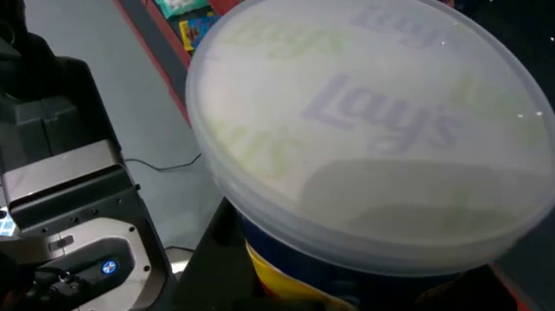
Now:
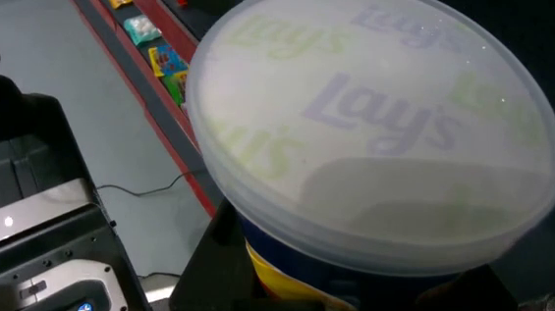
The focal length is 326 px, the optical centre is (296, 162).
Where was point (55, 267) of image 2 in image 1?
[82, 223]
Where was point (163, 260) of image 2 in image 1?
[182, 235]
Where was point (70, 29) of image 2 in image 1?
[100, 5]
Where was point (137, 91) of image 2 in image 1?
[162, 68]
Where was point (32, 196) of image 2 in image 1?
[61, 154]
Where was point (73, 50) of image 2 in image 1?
[102, 25]
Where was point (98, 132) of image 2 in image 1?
[124, 107]
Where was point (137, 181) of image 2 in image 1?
[160, 155]
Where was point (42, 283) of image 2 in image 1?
[70, 237]
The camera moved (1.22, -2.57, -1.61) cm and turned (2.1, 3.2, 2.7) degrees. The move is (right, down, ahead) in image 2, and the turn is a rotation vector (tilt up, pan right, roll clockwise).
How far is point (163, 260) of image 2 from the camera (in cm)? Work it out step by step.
In image 1: (182, 235)
Lens distortion: small
With the camera's turn undone = (182, 235) rotated by (-2.1, -3.2, -2.7) degrees = (164, 255)
Shift in y = 255 - 260 = -5 px, too small to triangulate
Depth: about 120.4 cm
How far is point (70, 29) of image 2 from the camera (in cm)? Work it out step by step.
In image 1: (100, 5)
Lens distortion: small
With the camera's turn undone = (100, 5) rotated by (-2.1, -3.2, -2.7) degrees = (71, 24)
Shift in y = 24 - 29 = -5 px, too small to triangulate
Depth: about 177.6 cm
